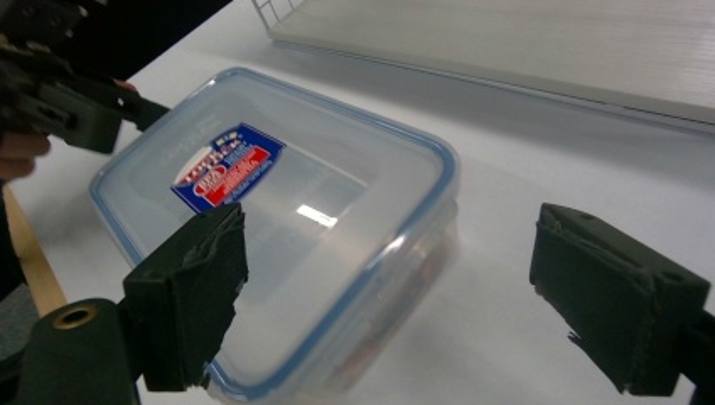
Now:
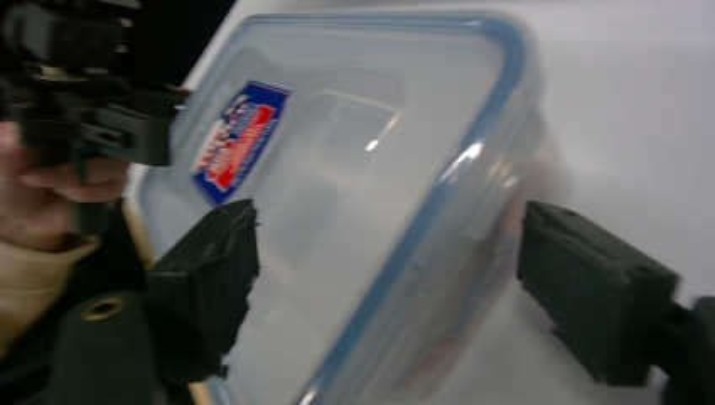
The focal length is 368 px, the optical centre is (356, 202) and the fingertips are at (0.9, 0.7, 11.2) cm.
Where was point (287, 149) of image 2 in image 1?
[277, 191]
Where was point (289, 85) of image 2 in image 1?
[282, 138]
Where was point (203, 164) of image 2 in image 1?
[189, 179]
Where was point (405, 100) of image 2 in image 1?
[375, 179]
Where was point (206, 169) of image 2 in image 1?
[194, 185]
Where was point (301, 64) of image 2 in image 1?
[292, 124]
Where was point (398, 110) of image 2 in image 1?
[370, 185]
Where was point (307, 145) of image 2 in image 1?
[296, 193]
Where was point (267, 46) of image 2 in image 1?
[258, 99]
